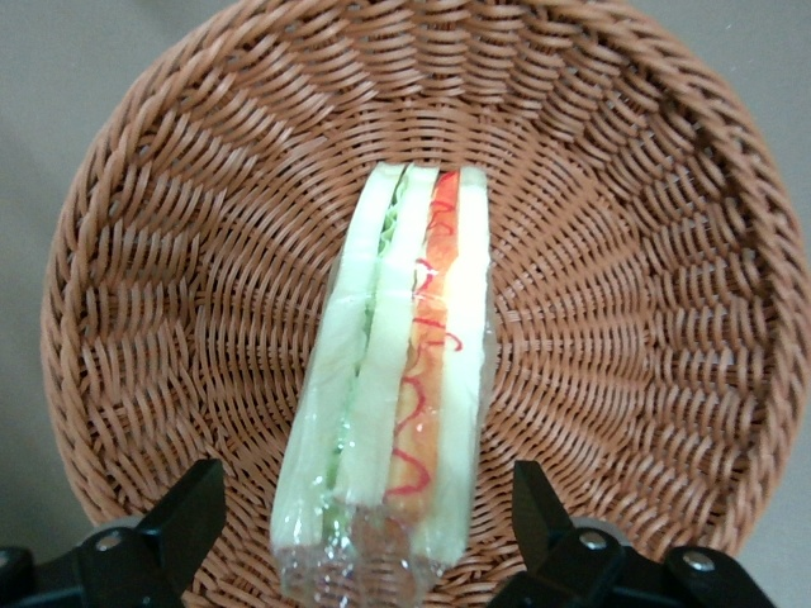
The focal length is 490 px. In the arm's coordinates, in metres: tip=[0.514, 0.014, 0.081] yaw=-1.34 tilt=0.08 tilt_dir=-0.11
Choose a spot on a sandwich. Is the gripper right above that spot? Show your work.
Sandwich: at (394, 381)
Where the gripper would land: (372, 467)
Gap right in the picture: about 0.008 m
Gap up in the picture: about 0.034 m
Picture right, in the arm's axes = (cos(yaw), sin(yaw)) = (cos(-1.34), sin(-1.34)) = (0.229, -0.973)
Picture up, in the arm's axes = (-sin(yaw), cos(yaw)) = (0.973, 0.229)
Move = gap right * picture right + gap up * picture up = 0.008 * (0.229, -0.973) + 0.034 * (0.973, 0.229) = (0.035, 0.000) m
Target = tip + move = (0.514, 0.014) + (0.035, 0.000) = (0.549, 0.014) m
Distance to move = sqrt(0.035^2 + 0.000^2) = 0.035 m
Lined up (within 0.02 m)? 0.035 >= 0.02, so no
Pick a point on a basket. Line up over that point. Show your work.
Basket: at (659, 252)
Where the gripper would land: (372, 467)
Gap right in the picture: about 0.129 m
Gap up in the picture: about 0.071 m
Picture right, in the arm's axes = (cos(yaw), sin(yaw)) = (cos(-1.34), sin(-1.34)) = (0.229, -0.973)
Picture up, in the arm's axes = (-sin(yaw), cos(yaw)) = (0.973, 0.229)
Move = gap right * picture right + gap up * picture up = 0.129 * (0.229, -0.973) + 0.071 * (0.973, 0.229) = (0.099, -0.109) m
Target = tip + move = (0.514, 0.014) + (0.099, -0.109) = (0.613, -0.095) m
Distance to move = sqrt(0.099^2 + (-0.109)^2) = 0.147 m
Lined up already (within 0.02 m)? 0.147 >= 0.02, so no
